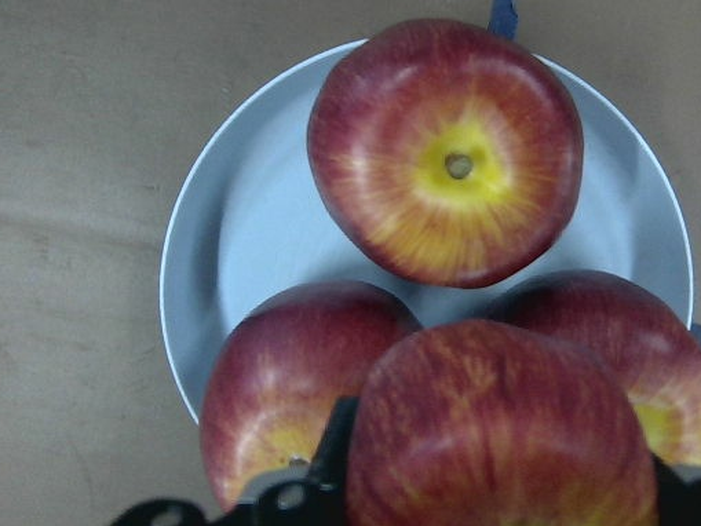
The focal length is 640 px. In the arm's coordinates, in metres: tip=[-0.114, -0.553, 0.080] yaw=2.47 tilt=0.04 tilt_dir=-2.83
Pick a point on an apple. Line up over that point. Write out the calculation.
Apple: at (501, 431)
Spot straight below the gripper: (451, 338)
Gap right in the picture ≈ 0.001 m
Gap up in the picture ≈ 0.023 m, after correcting for the viewing angle (in raw pixels, the point is below the landing spot)
Picture right, in the arm's axes = (cos(yaw), sin(yaw)) = (cos(2.47), sin(2.47)) = (-0.783, 0.622)
Picture up, in the arm's axes = (-sin(yaw), cos(yaw)) = (-0.622, -0.783)
Move = gap right × picture right + gap up × picture up = 0.001 × (-0.783, 0.622) + 0.023 × (-0.622, -0.783) = (-0.015, -0.017) m
New position = tip + move = (-0.114, -0.553) + (-0.015, -0.017) = (-0.129, -0.570) m
Length of the move = √((-0.015)² + (-0.017)²) = 0.023 m
Lined up already (within 0.02 m)? 0.023 ≥ 0.02, so no
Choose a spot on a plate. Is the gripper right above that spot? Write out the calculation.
Plate: at (254, 227)
Spot straight below the gripper: (451, 338)
Gap right in the picture ≈ -0.070 m
Gap up in the picture ≈ 0.045 m
Picture right, in the arm's axes = (cos(yaw), sin(yaw)) = (cos(2.47), sin(2.47)) = (-0.783, 0.622)
Picture up, in the arm's axes = (-sin(yaw), cos(yaw)) = (-0.622, -0.783)
Move = gap right × picture right + gap up × picture up = -0.070 × (-0.783, 0.622) + 0.045 × (-0.622, -0.783) = (0.027, -0.079) m
New position = tip + move = (-0.114, -0.553) + (0.027, -0.079) = (-0.087, -0.632) m
Length of the move = √(0.027² + (-0.079)²) = 0.083 m
Lined up (within 0.02 m)? 0.083 ≥ 0.02, so no
